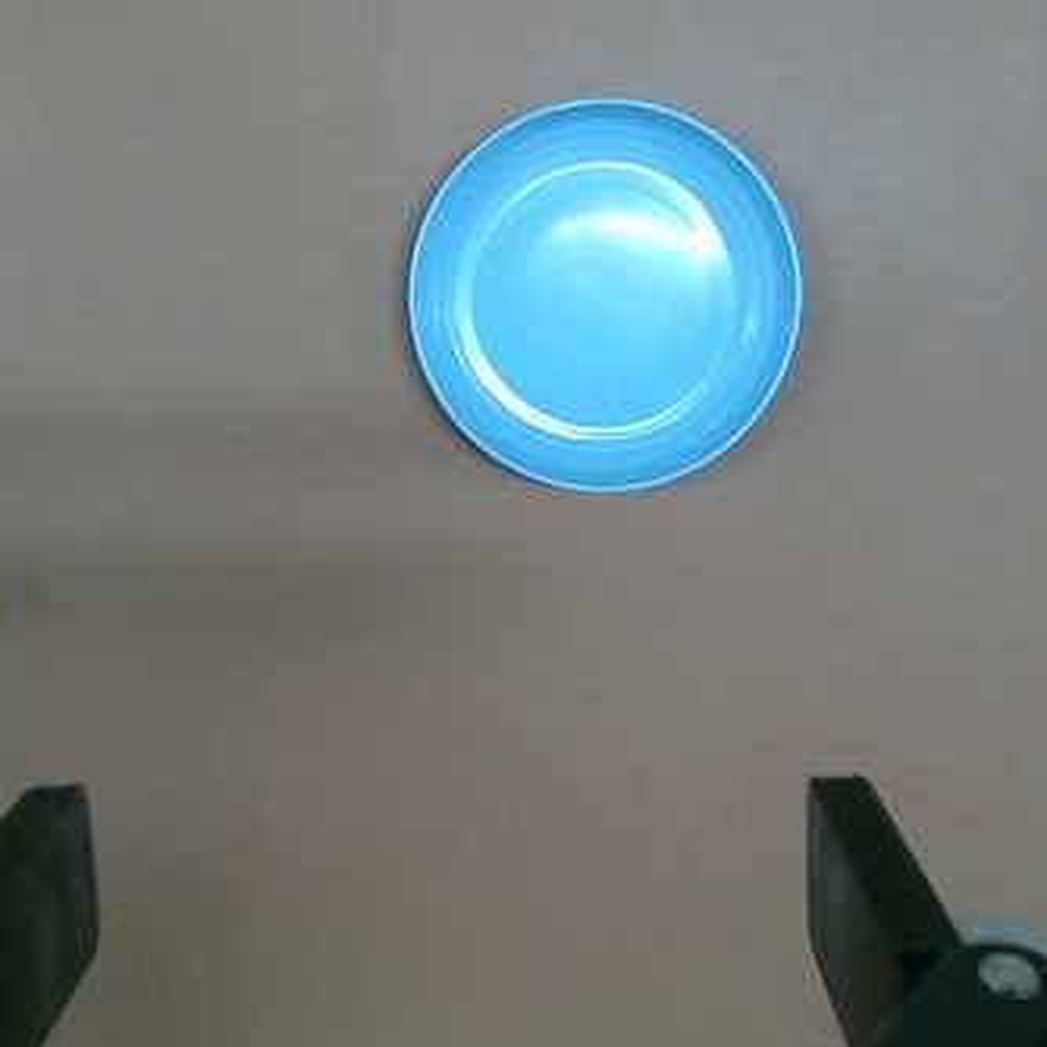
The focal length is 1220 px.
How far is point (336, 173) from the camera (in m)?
0.626
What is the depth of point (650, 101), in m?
0.624
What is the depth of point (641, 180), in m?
0.621
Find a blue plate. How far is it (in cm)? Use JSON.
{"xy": [606, 296], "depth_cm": 62.6}
